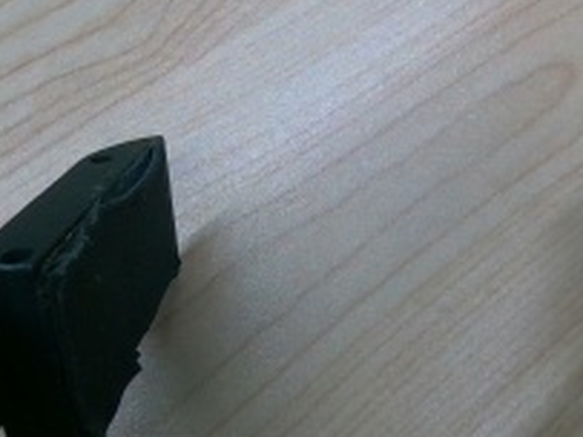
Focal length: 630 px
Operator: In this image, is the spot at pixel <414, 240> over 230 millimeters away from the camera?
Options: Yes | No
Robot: No
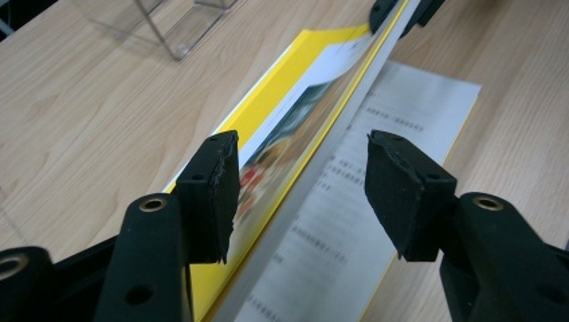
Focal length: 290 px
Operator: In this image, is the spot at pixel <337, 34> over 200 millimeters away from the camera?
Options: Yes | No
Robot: Yes
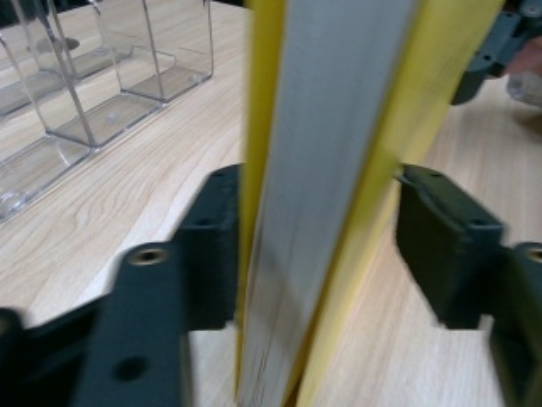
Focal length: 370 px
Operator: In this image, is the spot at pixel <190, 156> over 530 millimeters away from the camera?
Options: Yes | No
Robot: No
